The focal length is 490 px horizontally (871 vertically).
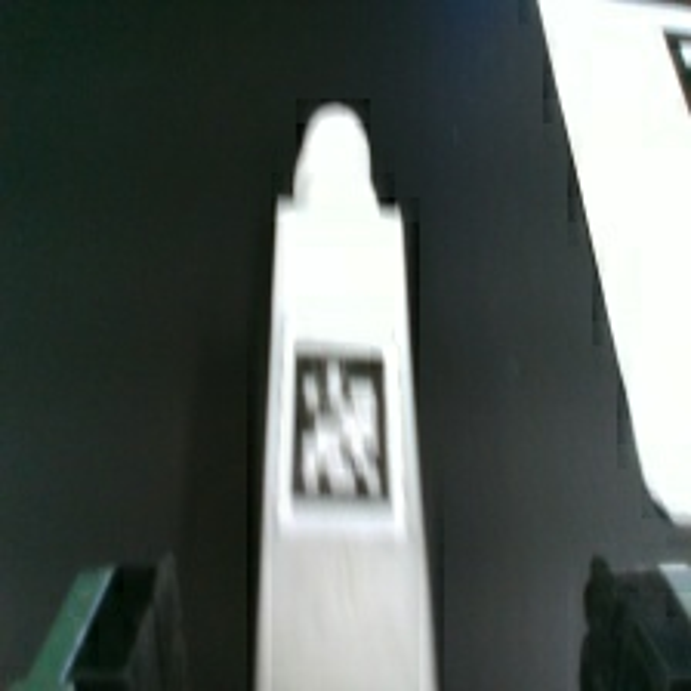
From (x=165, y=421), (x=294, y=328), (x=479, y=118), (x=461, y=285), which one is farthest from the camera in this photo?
(x=479, y=118)

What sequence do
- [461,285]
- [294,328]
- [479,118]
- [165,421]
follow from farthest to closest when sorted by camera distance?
[479,118]
[461,285]
[165,421]
[294,328]

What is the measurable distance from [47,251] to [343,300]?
0.311 feet

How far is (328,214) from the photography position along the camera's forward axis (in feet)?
0.38

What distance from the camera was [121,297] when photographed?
0.14 metres

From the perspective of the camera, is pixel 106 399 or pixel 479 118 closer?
pixel 106 399

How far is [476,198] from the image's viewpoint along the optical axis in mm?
164

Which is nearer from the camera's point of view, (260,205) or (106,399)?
(106,399)

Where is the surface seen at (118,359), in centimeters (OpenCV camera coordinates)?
(-6.3, 0.3, 13.4)

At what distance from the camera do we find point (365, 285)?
0.11 metres

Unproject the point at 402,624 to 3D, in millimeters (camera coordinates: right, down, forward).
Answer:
(9, 28, 86)

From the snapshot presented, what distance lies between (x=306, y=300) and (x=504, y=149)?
97 millimetres

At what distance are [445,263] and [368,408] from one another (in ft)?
0.21

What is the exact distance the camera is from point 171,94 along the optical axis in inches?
6.64

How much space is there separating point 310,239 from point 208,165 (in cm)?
6.2

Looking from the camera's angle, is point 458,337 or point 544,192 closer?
point 458,337

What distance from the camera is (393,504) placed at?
0.307ft

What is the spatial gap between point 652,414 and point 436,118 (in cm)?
8.7

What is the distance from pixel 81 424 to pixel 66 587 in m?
0.03

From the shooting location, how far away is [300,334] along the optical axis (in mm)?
105

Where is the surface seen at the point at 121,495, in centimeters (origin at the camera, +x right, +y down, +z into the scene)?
(-5.7, 2.2, 12.2)

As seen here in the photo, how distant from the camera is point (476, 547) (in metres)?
0.12

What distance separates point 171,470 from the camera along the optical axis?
12.5 centimetres
